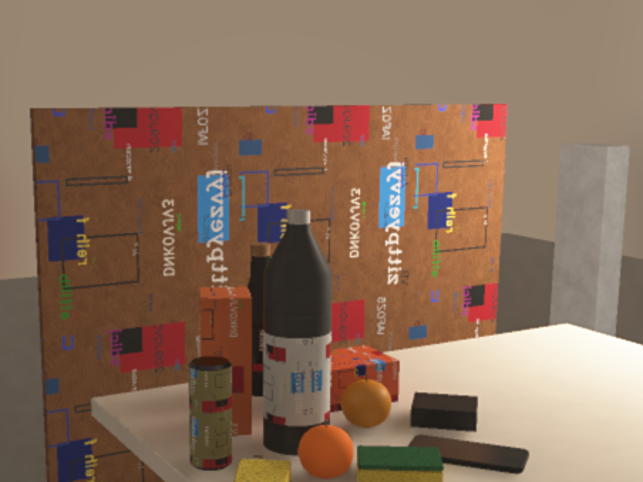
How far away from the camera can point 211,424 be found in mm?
1168

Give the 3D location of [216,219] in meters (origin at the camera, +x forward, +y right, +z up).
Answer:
(1.758, -0.190, 0.038)

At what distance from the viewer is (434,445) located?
1261 mm

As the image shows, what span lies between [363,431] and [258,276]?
11.30 inches

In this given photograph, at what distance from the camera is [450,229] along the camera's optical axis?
2050 mm

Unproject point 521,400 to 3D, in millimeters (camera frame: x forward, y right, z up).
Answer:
(1479, 301, -241)

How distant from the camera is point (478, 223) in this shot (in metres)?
2.09

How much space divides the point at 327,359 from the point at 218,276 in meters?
0.57

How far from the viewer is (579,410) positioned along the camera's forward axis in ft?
4.72

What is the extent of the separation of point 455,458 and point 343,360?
0.28m

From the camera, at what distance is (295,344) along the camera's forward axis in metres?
1.22

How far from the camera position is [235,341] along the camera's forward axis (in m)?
1.28

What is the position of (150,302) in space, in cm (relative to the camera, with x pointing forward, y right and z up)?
(171.1, -30.4, -10.9)

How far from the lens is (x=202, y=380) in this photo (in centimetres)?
116.0

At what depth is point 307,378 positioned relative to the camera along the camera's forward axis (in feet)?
4.02

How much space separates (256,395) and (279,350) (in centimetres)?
27.2
